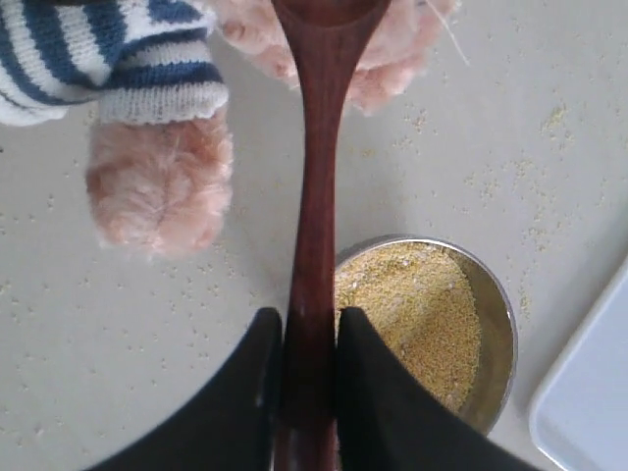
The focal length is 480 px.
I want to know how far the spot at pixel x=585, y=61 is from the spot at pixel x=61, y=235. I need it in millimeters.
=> approx. 370 millimeters
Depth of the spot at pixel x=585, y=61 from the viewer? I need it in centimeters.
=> approx. 35.7 centimeters
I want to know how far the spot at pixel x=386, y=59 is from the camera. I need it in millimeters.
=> approx. 193 millimeters
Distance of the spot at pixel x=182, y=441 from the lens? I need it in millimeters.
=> approx. 65 millimeters
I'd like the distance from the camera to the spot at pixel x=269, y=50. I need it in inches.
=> approx. 7.0 inches
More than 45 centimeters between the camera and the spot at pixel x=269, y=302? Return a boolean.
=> false
